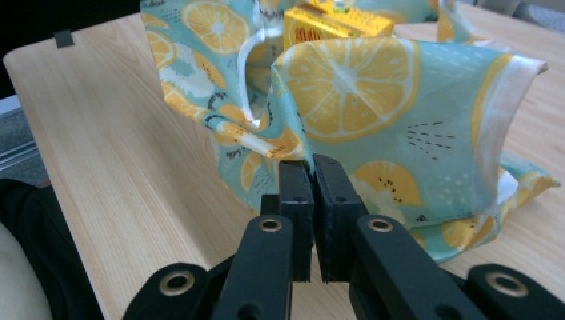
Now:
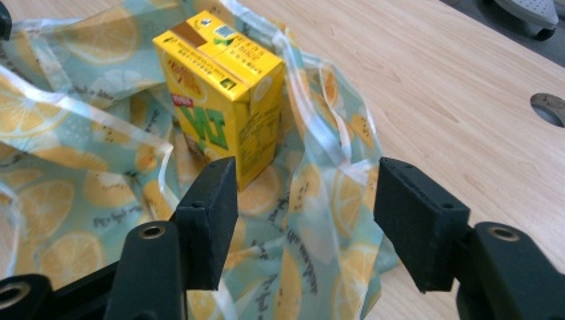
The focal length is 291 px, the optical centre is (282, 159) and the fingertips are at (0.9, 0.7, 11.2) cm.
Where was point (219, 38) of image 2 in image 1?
[337, 9]
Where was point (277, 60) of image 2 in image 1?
[388, 22]
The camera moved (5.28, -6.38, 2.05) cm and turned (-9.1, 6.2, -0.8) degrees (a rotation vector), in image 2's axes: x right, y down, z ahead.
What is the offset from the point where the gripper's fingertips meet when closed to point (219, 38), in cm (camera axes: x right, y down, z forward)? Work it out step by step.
In image 1: (337, 9)
Lens distortion: small
Corrected for the turn = (337, 9) rotated by (9.1, -6.2, 0.8) degrees = (311, -52)
Shift in x = 311 - 219 = 92 px
Pixels from centre = 311 - 282 = 29 px
Depth = (focal length * move right - pixels from centre * move ahead) / shift = (291 * 5.28 - 29 * 2.05) / 92 = (1536.48 - 59.45) / 92 = 1477.03 / 92 = 16.1 cm
Right of the camera = (x - centre x) * depth / focal length = (219 - 282) * 16.1 / 291 = -3.5 cm
Down from the camera = (y - centre y) * depth / focal length = (38 - 159) * 16.1 / 291 = -6.7 cm
From the fingertips = (right, down, depth) - fingertips = (-3.5, -6.7, 16.1) - (0.9, 0.7, 11.2) = (-4.4, -7.4, 4.9) cm
Between the fingers? no
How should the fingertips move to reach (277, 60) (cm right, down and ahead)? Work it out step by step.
In image 1: (388, 22)
Lens distortion: small
Corrected for the turn = (388, 22) rotated by (9.1, -6.2, 0.8) degrees = (364, -32)
Shift in y = -32 - 60 = -92 px
Pixels from centre = -32 - 159 = -191 px
Depth = (focal length * move down - pixels from centre * move ahead) / shift = (291 * (-6.38) - (-191) * 2.05) / (-92) = (-1856.58 - (-391.55)) / (-92) = -1465.03 / (-92) = 15.9 cm
Right of the camera = (x - centre x) * depth / focal length = (277 - 282) * 15.9 / 291 = -0.3 cm
Down from the camera = (y - centre y) * depth / focal length = (60 - 159) * 15.9 / 291 = -5.4 cm
From the fingertips = (right, down, depth) - fingertips = (-0.3, -5.4, 15.9) - (0.9, 0.7, 11.2) = (-1.2, -6.1, 4.7) cm
Between the fingers? no
